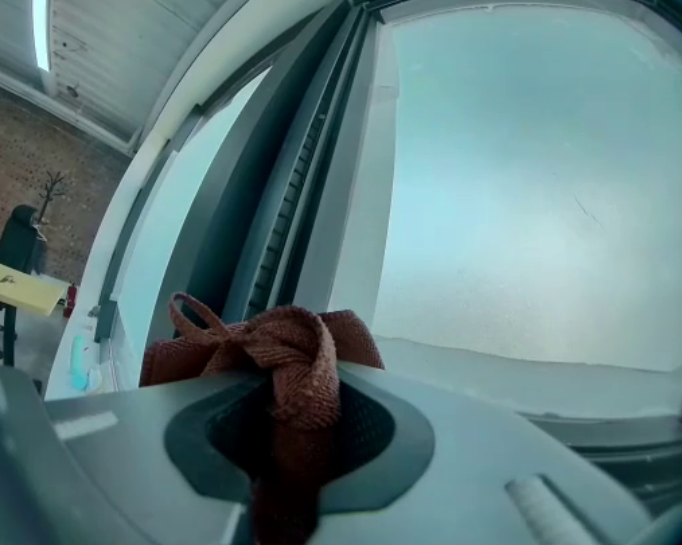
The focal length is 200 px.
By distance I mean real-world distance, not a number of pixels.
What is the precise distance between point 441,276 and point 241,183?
0.18 meters

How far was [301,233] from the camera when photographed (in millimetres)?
168

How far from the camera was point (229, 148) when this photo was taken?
16.8 centimetres

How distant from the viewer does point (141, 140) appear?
67.48 inches

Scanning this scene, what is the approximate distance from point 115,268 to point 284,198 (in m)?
2.29

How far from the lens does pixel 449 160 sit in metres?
0.18

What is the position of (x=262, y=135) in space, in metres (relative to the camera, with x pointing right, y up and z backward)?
(-0.071, 0.132, -0.161)

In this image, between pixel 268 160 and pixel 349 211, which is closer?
pixel 268 160

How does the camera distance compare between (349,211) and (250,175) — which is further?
(349,211)

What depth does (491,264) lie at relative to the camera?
14.6 cm

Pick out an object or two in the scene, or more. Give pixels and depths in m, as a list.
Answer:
- cloth (285, 354): 0.081 m

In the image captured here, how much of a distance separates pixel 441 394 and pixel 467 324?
8.8 cm

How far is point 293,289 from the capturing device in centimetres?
15.8

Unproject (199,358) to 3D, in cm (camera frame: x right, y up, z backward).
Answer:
(-6.9, -4.5, -8.3)

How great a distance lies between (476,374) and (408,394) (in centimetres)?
9.5

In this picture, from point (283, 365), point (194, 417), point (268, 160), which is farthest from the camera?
point (268, 160)

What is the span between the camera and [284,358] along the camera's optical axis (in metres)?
0.08

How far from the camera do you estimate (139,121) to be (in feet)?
4.88
